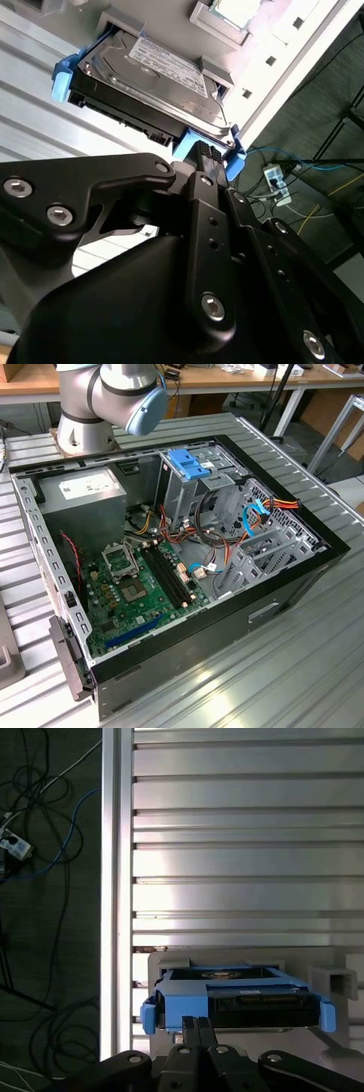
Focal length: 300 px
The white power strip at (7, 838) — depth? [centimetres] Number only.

120.2

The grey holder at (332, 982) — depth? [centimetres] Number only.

32.0

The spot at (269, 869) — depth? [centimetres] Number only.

34.2

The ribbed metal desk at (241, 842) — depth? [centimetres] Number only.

34.5

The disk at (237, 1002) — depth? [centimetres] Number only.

18.5

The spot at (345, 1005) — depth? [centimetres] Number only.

32.7

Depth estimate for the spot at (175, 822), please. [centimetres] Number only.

35.0

